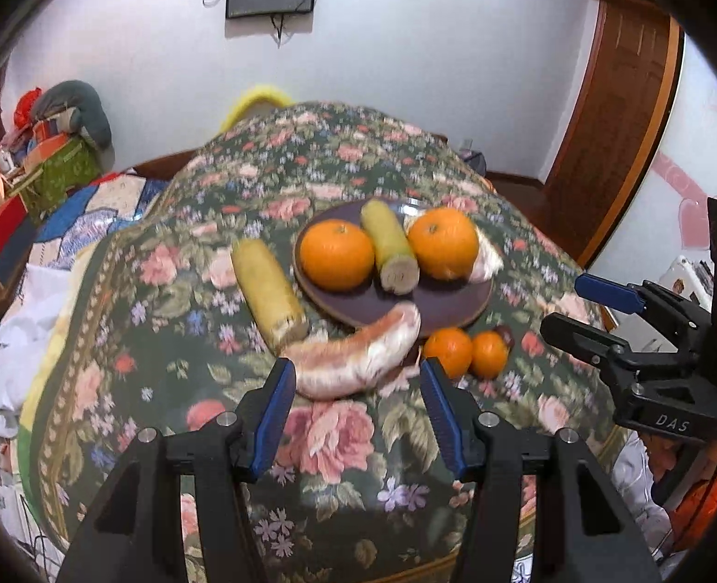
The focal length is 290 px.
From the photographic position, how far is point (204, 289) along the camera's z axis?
227 mm

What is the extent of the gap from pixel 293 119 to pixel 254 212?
352 millimetres

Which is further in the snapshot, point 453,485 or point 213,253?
point 213,253

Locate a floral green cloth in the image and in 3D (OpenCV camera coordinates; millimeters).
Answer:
[339, 456], at (-11, 96, 146)

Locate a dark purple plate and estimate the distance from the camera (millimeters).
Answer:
[432,306], 245 millimeters

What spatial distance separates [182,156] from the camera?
70.1cm

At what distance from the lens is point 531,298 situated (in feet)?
0.894

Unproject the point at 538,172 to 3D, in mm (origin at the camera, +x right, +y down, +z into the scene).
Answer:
(1509, -1002, 1889)

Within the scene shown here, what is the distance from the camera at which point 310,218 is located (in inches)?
12.46

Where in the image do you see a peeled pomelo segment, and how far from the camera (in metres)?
(358, 355), 0.167 metres

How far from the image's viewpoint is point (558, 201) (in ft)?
5.686

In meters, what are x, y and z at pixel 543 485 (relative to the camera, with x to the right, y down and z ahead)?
(0.054, 0.056, 0.055)

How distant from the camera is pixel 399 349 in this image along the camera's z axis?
17.5 centimetres

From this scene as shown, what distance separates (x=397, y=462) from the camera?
14.7 centimetres

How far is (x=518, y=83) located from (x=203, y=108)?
6.152 feet

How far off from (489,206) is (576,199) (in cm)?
187.1

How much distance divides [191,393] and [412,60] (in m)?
1.655

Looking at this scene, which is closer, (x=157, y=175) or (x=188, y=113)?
(x=157, y=175)

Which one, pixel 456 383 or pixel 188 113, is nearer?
pixel 456 383

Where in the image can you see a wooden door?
[613, 109]

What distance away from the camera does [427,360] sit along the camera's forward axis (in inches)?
4.45
